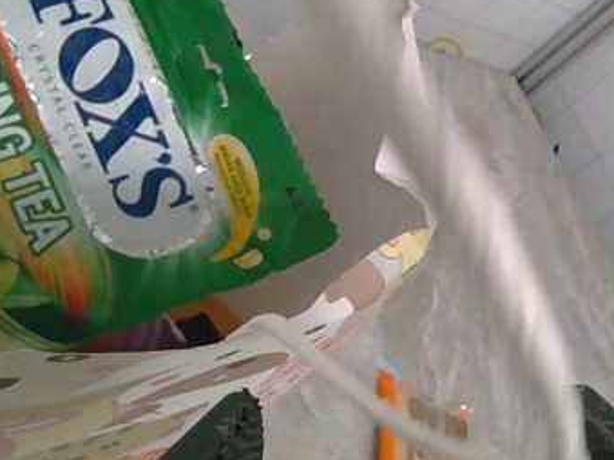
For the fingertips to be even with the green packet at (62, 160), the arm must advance 10.4 cm.
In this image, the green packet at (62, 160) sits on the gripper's left.
